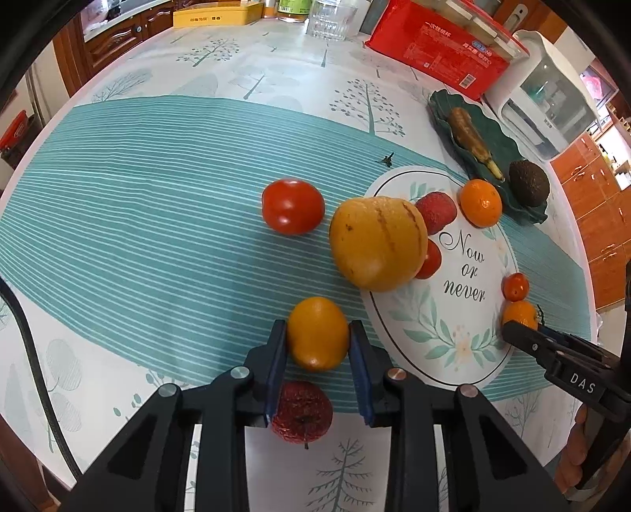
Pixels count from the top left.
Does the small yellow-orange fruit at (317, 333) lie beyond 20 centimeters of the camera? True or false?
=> False.
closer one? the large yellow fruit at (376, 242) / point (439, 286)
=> The large yellow fruit at (376, 242), I think.
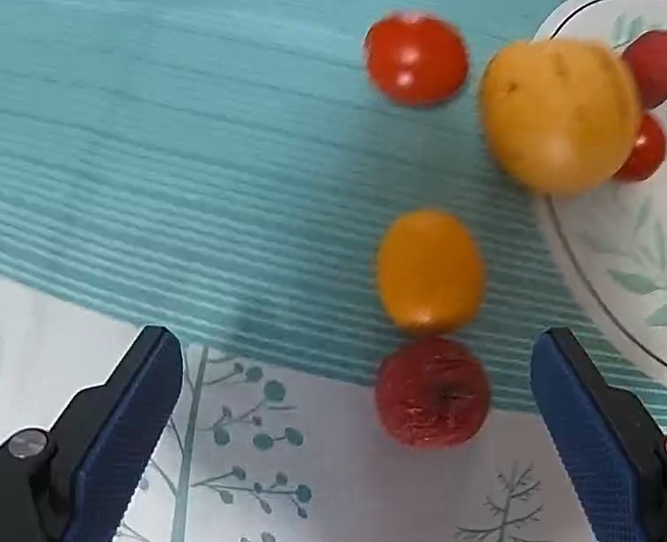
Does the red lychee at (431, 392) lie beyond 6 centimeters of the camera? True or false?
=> True.
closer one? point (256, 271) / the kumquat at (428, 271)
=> The kumquat at (428, 271), I think.
